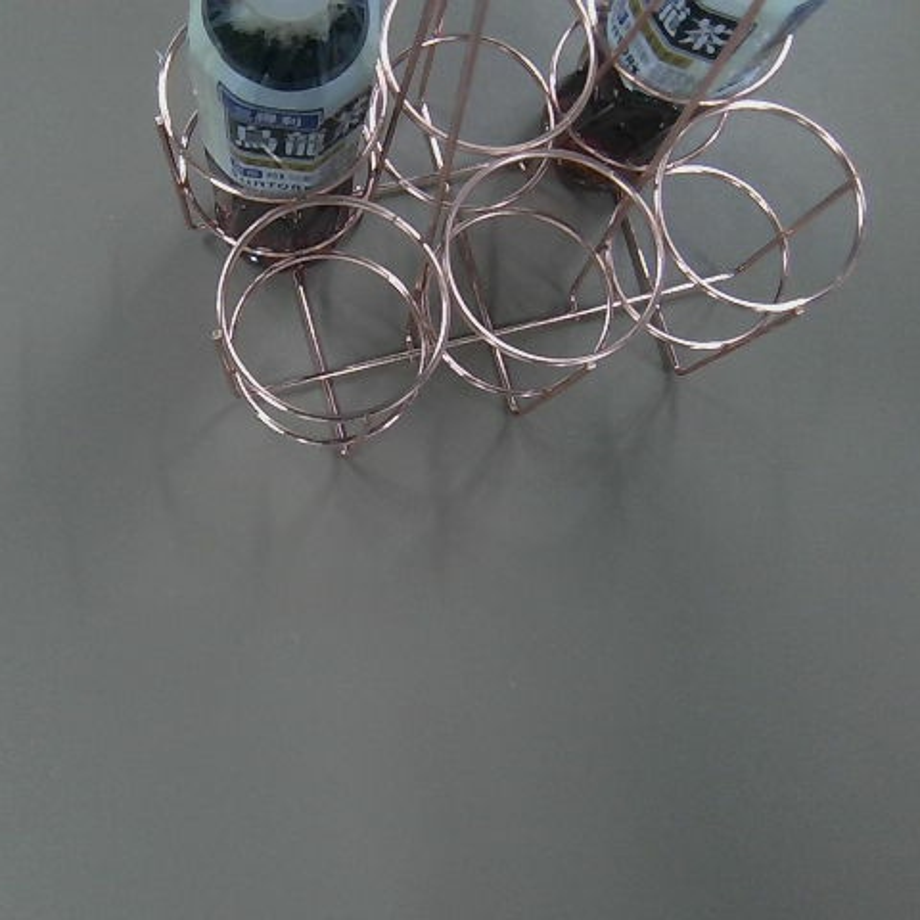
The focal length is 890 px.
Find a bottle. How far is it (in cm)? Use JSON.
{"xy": [280, 68], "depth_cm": 27.1}
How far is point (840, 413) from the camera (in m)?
0.465
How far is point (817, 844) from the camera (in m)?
0.433
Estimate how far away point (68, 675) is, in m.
0.415
